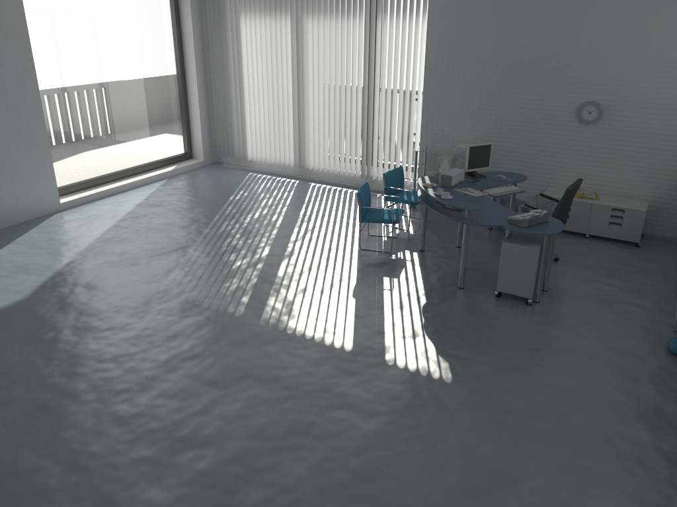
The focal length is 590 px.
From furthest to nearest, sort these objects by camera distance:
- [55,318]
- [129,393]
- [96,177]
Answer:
[96,177] > [55,318] > [129,393]

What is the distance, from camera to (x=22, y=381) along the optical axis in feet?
15.0

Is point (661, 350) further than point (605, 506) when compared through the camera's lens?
Yes

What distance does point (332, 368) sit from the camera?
15.6ft

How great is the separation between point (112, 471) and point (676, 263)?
6289 millimetres

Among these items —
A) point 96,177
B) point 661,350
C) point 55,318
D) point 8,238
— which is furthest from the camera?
point 96,177

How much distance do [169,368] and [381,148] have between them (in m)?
5.53

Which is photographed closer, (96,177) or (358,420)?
(358,420)

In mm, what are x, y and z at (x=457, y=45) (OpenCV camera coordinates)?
(1622, -2826, 7969)

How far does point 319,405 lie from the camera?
4.32 metres

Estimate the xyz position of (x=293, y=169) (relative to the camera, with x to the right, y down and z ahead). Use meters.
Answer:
(-0.78, -1.48, 10.28)

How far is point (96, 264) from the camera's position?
666 cm

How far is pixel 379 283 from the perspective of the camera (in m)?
6.24

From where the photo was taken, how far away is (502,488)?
3578mm

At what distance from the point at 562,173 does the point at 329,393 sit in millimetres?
5039

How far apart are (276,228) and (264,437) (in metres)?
4.13

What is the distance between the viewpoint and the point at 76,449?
388 cm

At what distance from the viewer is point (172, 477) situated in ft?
12.0

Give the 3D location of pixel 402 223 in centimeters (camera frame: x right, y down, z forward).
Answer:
(87, -41, 798)

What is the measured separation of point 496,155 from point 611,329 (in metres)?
3.52

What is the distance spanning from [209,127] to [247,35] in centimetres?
188

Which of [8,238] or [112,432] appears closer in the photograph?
[112,432]

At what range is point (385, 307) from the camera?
5.73 m
